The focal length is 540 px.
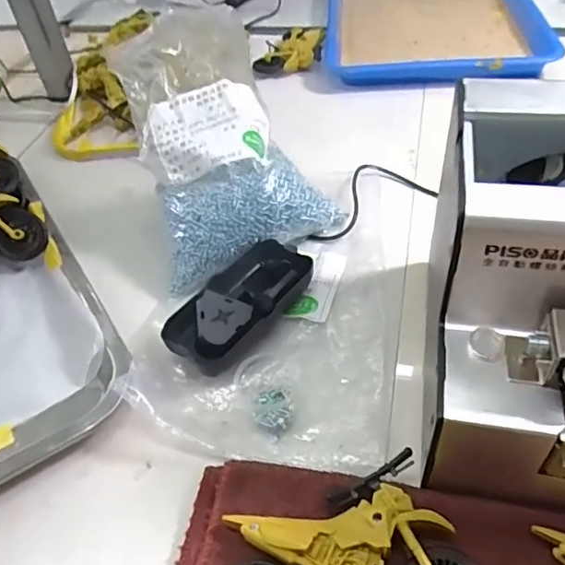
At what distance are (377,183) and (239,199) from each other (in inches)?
5.60

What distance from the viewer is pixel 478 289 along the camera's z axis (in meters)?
0.264

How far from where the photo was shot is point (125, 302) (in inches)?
15.94

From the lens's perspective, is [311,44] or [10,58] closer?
[311,44]

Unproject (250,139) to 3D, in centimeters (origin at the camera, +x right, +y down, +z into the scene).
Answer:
(-2.3, -10.4, 39.2)

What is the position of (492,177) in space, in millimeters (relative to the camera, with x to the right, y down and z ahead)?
(115, -58, 296)

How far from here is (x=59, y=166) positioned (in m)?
0.516

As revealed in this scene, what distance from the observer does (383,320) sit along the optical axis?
1.208 feet

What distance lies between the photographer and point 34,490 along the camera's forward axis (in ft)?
0.997

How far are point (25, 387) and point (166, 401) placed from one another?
97 mm

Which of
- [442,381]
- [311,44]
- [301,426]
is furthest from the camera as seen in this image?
[311,44]

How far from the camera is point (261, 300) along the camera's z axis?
0.360 metres

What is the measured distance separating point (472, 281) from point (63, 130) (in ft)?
1.578

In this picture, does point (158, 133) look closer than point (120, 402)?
No

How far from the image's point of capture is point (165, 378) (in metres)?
0.344

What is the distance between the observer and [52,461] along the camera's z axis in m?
0.312

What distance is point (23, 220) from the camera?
0.432 m

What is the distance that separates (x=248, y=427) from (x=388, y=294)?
0.136m

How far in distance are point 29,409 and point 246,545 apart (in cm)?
16.4

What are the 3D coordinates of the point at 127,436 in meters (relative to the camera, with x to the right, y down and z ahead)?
(-0.091, 0.090, 0.317)

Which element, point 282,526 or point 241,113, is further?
point 241,113

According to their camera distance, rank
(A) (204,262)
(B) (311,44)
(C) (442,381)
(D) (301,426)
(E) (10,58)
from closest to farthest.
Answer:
(C) (442,381) → (D) (301,426) → (A) (204,262) → (B) (311,44) → (E) (10,58)

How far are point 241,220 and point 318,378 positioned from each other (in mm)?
126
